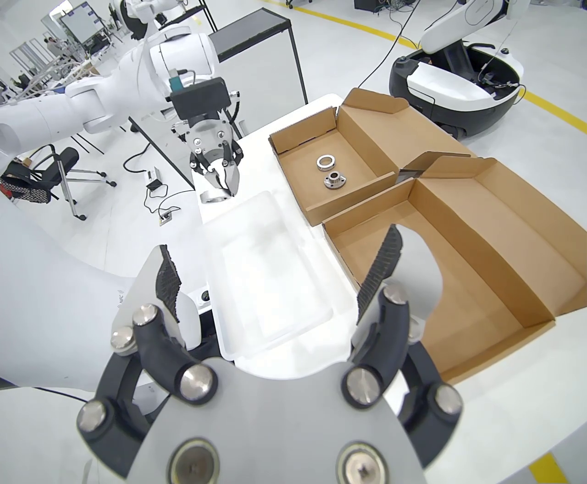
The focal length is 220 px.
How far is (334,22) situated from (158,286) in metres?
4.071

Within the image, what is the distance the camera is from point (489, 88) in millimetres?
1183

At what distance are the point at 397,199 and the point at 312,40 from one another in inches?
131.66

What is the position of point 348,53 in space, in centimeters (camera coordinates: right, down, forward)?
(70.3, -196.8, 231.3)

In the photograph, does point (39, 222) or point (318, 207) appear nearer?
point (318, 207)

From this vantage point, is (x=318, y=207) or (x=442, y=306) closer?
(x=442, y=306)

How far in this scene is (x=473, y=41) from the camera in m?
1.262

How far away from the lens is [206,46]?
346 millimetres

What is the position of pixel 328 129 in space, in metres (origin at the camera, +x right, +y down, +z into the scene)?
(0.136, -0.325, 0.683)

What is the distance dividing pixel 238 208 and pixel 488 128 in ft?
5.594

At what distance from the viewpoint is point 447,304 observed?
37.1cm

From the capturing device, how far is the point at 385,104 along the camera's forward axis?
2.230ft

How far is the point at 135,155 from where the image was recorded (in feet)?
8.541

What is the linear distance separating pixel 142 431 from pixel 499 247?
1.591 feet

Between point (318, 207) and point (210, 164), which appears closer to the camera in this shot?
point (210, 164)

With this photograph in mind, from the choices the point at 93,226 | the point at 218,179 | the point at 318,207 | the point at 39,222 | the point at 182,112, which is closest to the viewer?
the point at 182,112

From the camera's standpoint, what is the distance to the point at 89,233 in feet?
6.910

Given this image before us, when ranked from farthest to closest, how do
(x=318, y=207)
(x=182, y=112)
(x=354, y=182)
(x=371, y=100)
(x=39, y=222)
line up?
(x=39, y=222), (x=371, y=100), (x=354, y=182), (x=318, y=207), (x=182, y=112)

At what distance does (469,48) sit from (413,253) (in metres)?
1.996

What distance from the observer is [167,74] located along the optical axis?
346 millimetres

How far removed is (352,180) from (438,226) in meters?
0.226

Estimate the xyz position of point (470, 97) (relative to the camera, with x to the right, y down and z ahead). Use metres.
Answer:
(1.026, -0.748, 1.125)

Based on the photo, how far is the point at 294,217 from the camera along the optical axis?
56.4 centimetres
